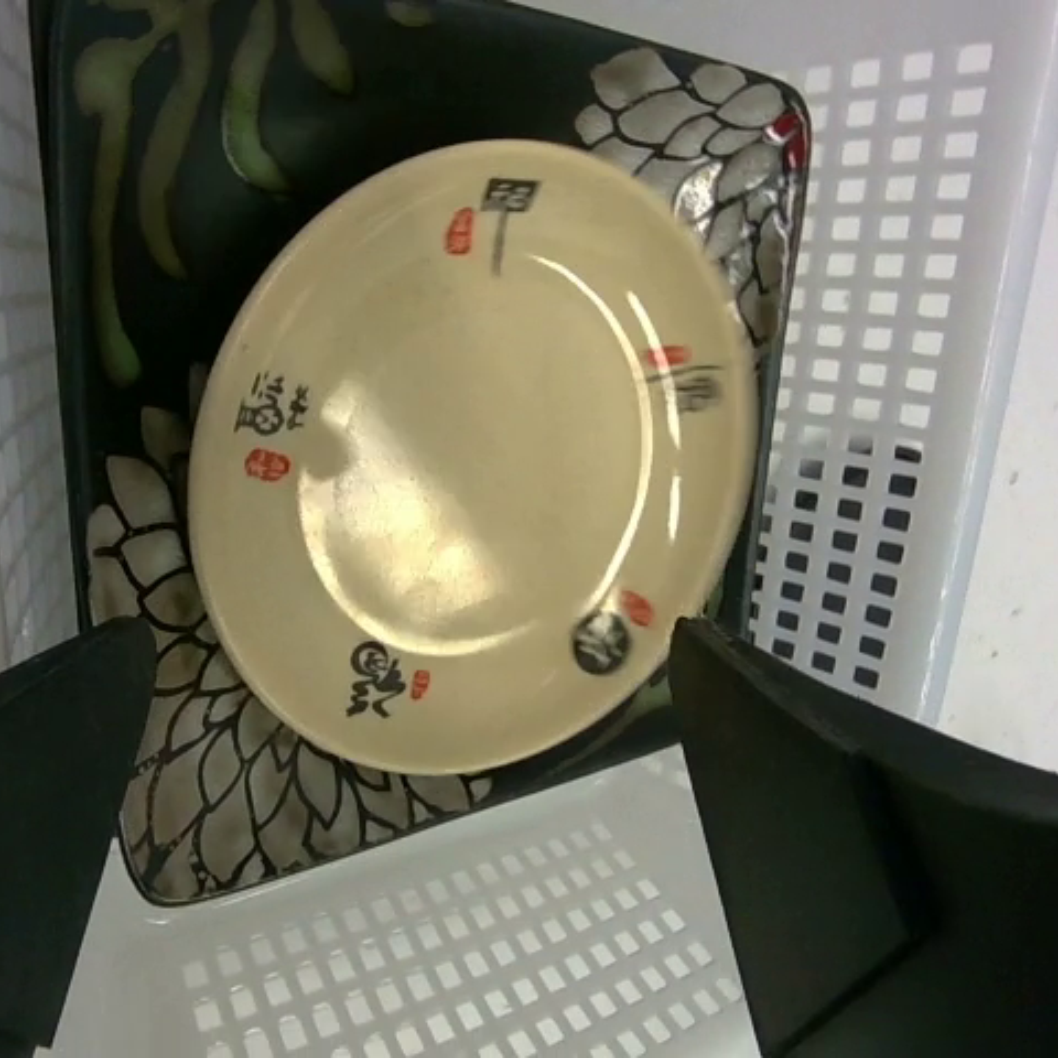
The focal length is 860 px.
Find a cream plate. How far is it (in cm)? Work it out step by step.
Position in the image: (472, 450)
Endpoints: (280, 714), (660, 201)
Size in the image = sqrt((660 - 280)**2 + (714 - 201)**2) = 638 px
Actual size ~ 13.8 cm
Distance from the camera = focal length * actual size / size in the image = 860 * 13.8 / 638 = 18.6 cm
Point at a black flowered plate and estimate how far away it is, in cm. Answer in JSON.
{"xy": [208, 122], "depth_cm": 15.5}
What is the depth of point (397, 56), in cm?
16.8
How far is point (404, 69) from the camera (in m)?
0.170
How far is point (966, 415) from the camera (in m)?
0.233
